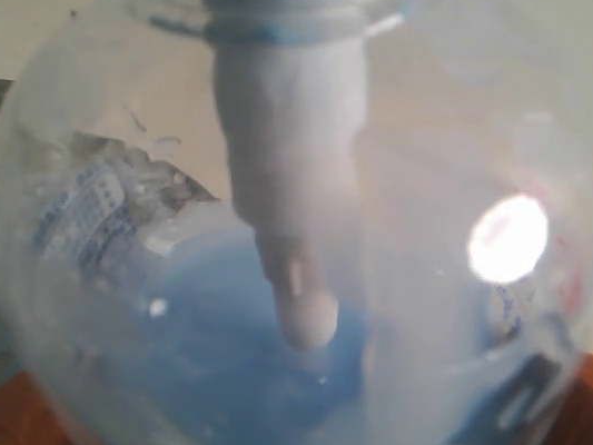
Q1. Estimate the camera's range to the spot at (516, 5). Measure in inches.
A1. 14.8 inches

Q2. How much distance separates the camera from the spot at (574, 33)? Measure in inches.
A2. 14.8 inches

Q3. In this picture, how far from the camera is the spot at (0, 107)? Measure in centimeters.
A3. 31.5 centimeters

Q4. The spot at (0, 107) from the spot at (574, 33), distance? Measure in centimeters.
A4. 37.0 centimeters

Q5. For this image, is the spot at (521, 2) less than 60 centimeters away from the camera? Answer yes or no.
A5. Yes

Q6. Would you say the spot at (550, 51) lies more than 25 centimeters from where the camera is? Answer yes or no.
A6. Yes

